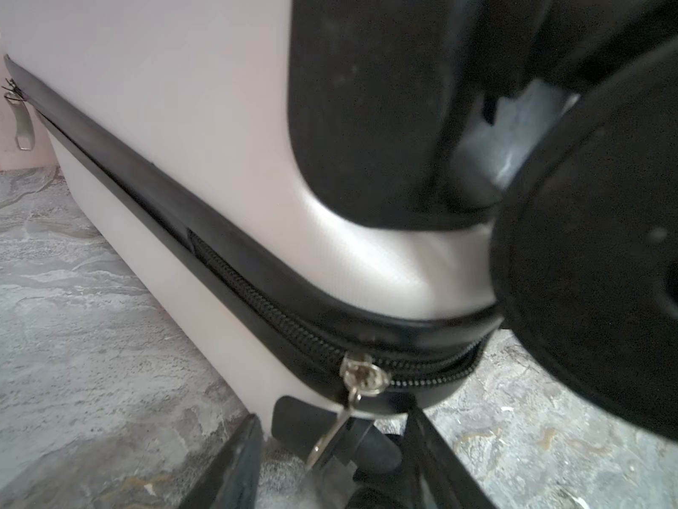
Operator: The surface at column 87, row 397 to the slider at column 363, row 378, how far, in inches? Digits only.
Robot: 7.0
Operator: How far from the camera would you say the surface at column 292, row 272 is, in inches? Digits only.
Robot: 3.3
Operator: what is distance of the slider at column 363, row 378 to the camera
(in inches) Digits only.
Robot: 3.5
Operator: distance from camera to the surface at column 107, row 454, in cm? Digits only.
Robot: 14.7
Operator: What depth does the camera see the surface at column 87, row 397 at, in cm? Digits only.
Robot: 16.3
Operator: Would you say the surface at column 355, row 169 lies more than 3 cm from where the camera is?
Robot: yes
